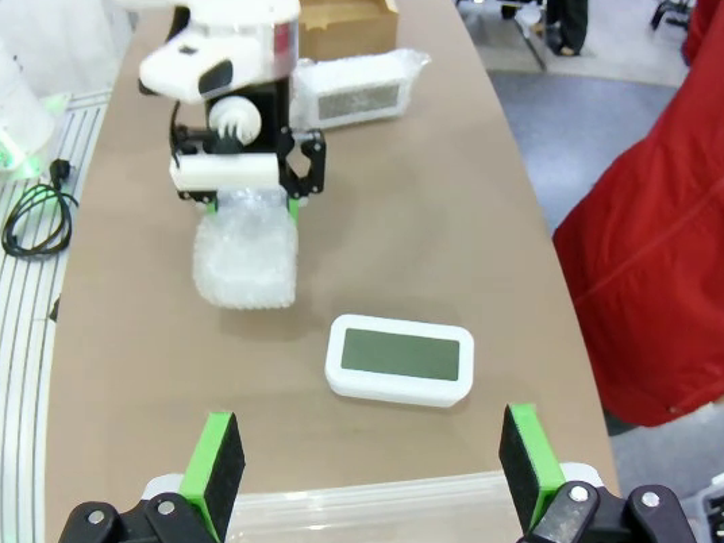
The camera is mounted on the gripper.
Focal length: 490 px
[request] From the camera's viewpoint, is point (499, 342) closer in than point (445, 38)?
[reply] yes
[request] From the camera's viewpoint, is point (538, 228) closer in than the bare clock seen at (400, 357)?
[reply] no
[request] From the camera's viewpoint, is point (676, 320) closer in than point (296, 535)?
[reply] no
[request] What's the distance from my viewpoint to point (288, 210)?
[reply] It's roughly 18.8 inches from the lens.
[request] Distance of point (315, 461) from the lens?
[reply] That's 17.3 inches.
